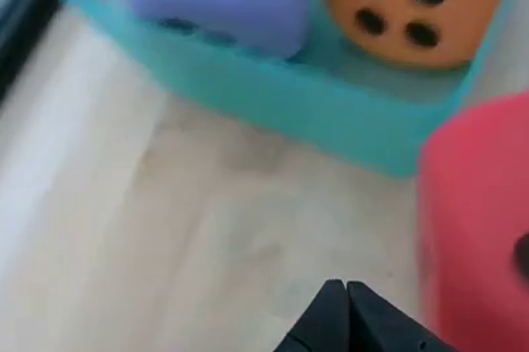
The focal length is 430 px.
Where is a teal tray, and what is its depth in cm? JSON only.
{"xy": [361, 106], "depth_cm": 15.8}
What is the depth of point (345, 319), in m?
0.083
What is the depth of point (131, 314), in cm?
20.0
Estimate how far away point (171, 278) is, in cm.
20.3
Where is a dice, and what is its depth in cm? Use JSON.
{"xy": [250, 12], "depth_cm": 19.1}
